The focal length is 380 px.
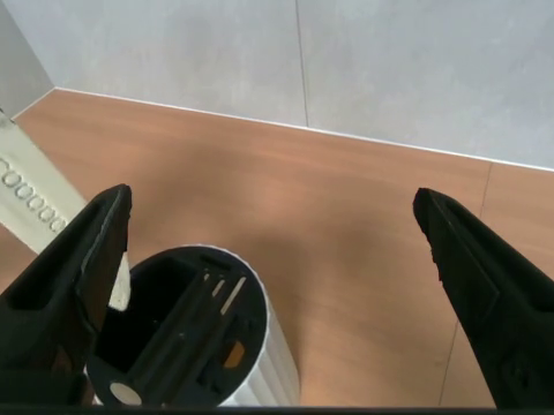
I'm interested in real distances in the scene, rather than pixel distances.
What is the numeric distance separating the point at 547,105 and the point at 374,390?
1.345ft

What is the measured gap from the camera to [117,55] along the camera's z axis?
0.809 m

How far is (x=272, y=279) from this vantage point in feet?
1.762

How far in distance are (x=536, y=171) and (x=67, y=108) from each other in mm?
1021

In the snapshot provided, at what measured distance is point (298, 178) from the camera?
666 millimetres

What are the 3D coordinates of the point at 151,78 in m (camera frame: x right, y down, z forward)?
(-0.277, -0.285, 0.808)

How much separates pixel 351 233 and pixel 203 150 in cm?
35.5

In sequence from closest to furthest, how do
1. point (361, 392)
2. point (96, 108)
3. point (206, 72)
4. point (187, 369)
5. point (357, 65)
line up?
point (187, 369) < point (361, 392) < point (357, 65) < point (206, 72) < point (96, 108)

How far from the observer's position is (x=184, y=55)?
71.4cm

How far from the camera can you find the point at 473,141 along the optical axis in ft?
1.875

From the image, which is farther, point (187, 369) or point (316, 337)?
point (316, 337)

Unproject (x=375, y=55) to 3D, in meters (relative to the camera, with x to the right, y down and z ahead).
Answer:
(0.140, -0.218, 0.547)

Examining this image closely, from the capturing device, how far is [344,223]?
1.940 ft

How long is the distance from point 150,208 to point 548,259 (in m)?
0.615

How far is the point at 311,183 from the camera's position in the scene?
25.65 inches

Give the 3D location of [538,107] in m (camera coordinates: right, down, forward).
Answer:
(0.332, -0.128, 0.501)

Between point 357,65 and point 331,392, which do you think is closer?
point 331,392

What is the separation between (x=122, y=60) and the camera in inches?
31.96

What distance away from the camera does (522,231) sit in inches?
21.22

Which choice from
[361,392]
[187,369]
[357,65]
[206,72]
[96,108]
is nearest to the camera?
[187,369]

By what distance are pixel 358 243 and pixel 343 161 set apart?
0.164 meters

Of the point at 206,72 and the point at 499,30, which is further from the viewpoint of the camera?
the point at 206,72

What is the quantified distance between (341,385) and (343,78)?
437 millimetres
